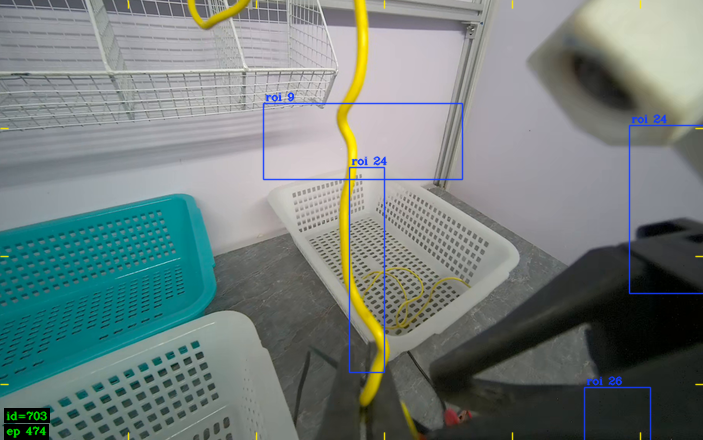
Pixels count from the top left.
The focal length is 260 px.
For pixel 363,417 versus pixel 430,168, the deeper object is pixel 430,168.
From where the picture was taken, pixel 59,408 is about 8.7 inches away.
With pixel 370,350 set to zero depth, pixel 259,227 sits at 18.5 inches.
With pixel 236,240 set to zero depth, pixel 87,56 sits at -8.6 inches.
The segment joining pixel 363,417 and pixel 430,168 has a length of 29.5 inches.
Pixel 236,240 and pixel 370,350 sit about 20.3 inches from each other.
